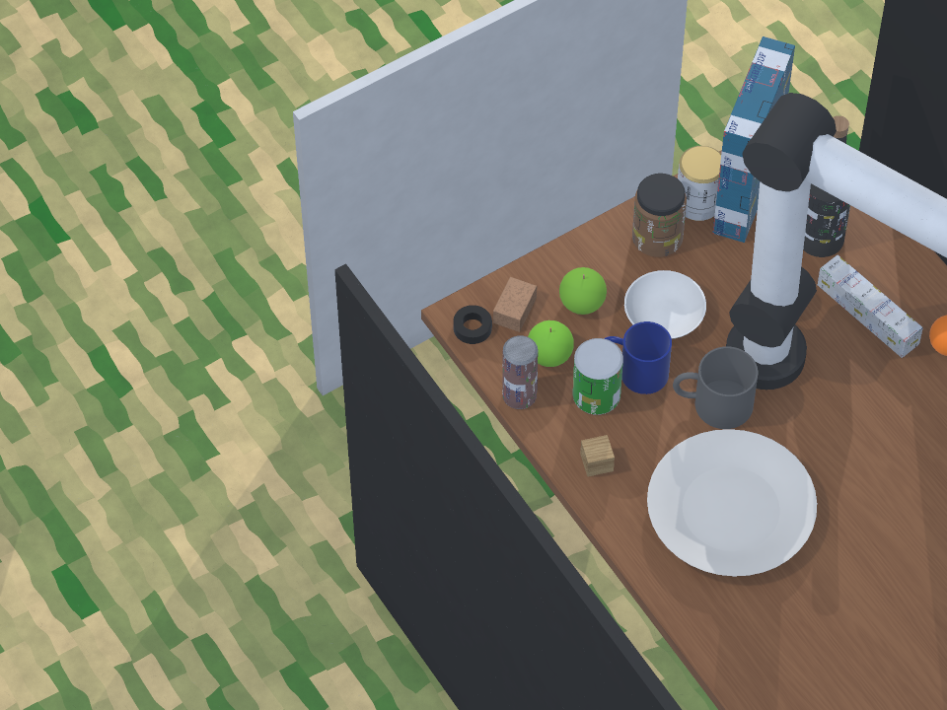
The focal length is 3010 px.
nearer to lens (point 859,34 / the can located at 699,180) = the can located at 699,180
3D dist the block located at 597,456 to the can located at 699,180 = 0.50 m
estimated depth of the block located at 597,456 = 4.55 m
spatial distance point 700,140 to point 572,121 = 0.59 m
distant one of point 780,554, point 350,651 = point 350,651
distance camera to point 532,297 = 4.72 m
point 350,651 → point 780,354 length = 1.04 m
